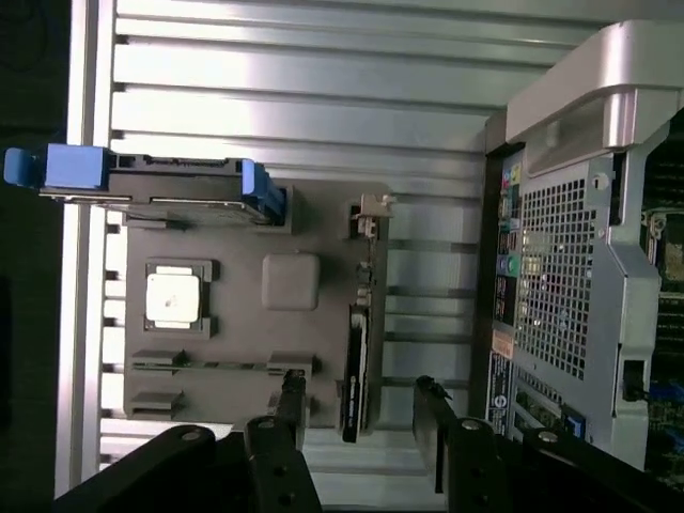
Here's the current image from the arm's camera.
<question>the square block at pixel (291, 273) broader than 2 inches</question>
<answer>Nope</answer>
